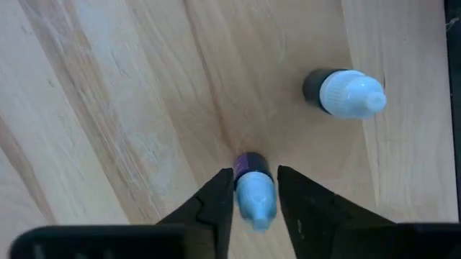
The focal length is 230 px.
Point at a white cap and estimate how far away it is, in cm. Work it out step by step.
Pixel: (353, 96)
Edges: (353, 70), (353, 117)
Size in the image = 117 - 70 = 47 px
Actual size ≈ 1.6 cm
Distance from the camera = focal length · actual size / size in the image = 230 · 1.6 / 47 = 7.8 cm
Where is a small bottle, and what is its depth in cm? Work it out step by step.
Pixel: (253, 182)
Edges: (236, 195), (274, 188)
Size in the image = √((274 - 236)² + (195 - 188)²) = 39 px
Actual size ≈ 1.5 cm
Distance from the camera = focal length · actual size / size in the image = 230 · 1.5 / 39 = 8.8 cm
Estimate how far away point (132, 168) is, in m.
0.125
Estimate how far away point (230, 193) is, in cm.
8.5
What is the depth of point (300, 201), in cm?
8.0
